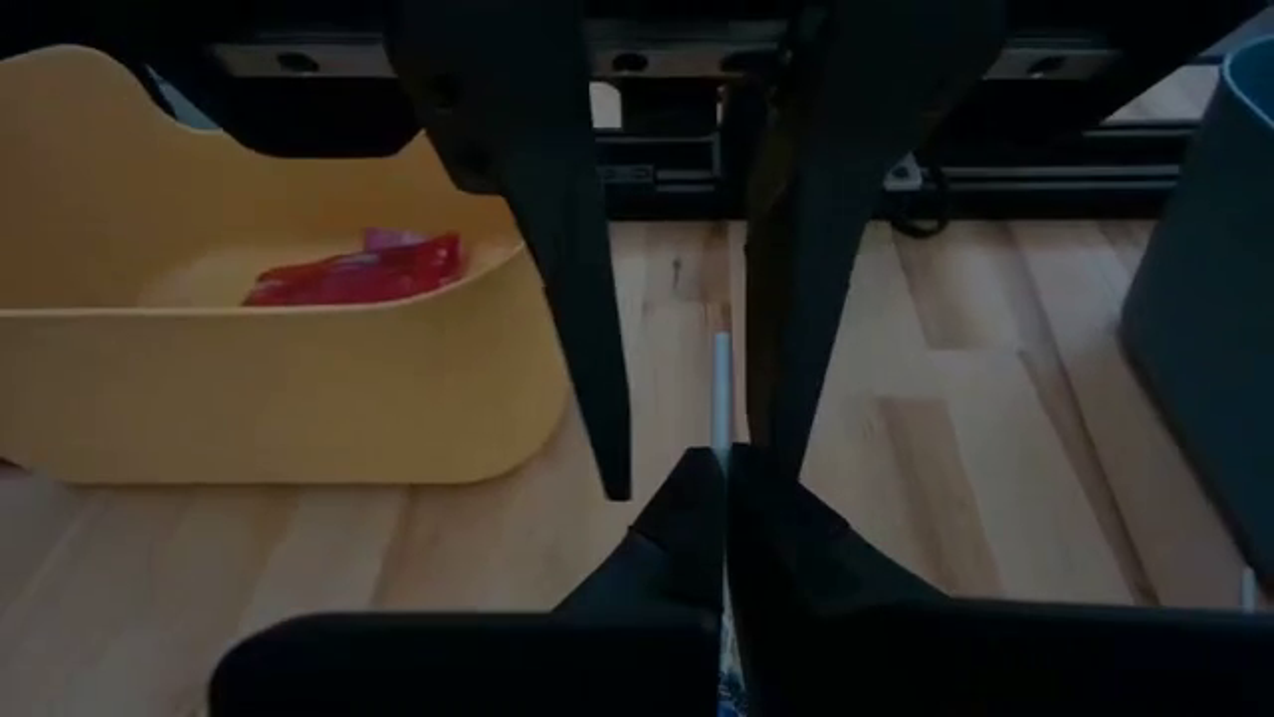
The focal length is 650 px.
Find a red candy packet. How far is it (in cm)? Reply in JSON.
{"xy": [405, 265], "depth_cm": 33.4}
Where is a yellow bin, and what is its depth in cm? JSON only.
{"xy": [170, 387], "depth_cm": 20.2}
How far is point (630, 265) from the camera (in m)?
0.360
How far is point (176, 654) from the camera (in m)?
0.230
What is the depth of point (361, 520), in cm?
26.3
